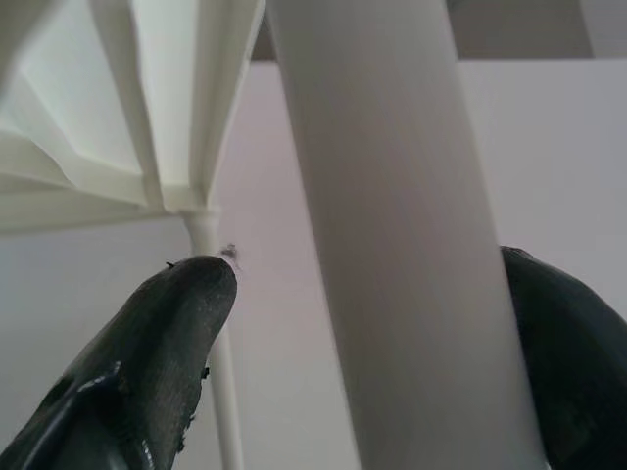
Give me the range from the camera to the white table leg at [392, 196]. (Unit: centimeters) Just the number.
7
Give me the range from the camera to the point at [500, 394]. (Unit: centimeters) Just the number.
7
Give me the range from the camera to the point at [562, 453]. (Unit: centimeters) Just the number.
6
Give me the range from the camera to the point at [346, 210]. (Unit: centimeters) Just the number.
7
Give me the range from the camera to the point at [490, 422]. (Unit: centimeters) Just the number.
7
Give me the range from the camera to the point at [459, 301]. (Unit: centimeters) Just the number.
7
